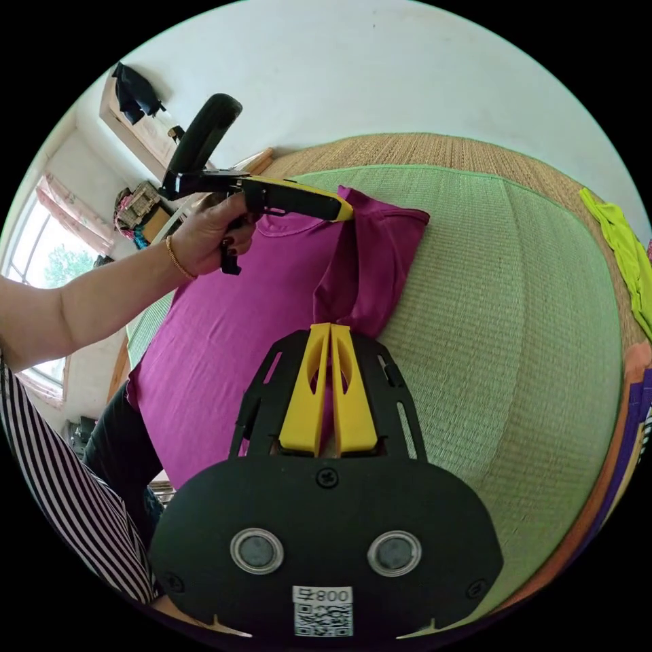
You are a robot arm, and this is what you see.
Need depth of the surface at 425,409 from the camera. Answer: Around 13.6 centimetres.
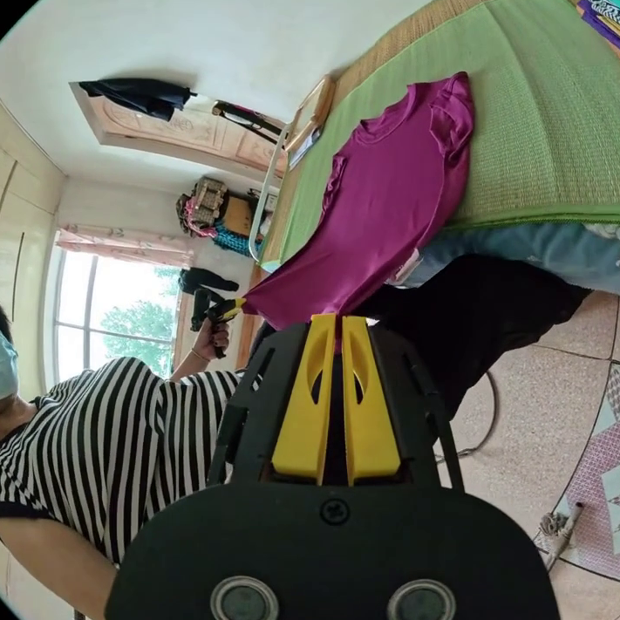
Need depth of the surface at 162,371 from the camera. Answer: Around 318.2 centimetres.
